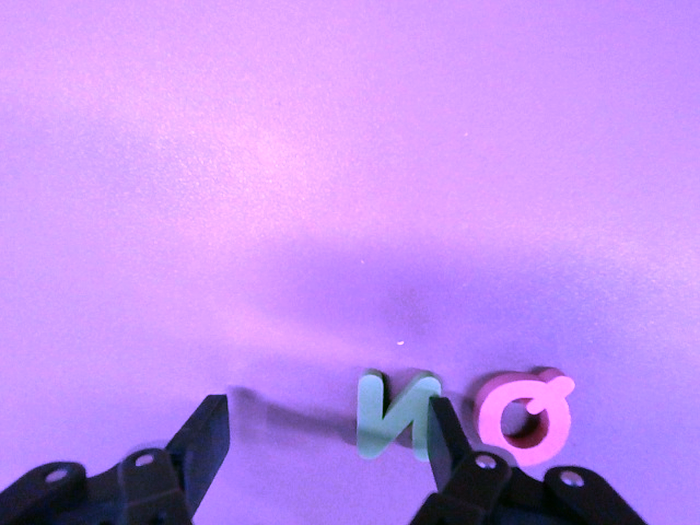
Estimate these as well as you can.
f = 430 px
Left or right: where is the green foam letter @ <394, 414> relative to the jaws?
right
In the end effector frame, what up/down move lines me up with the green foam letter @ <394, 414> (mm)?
10 up
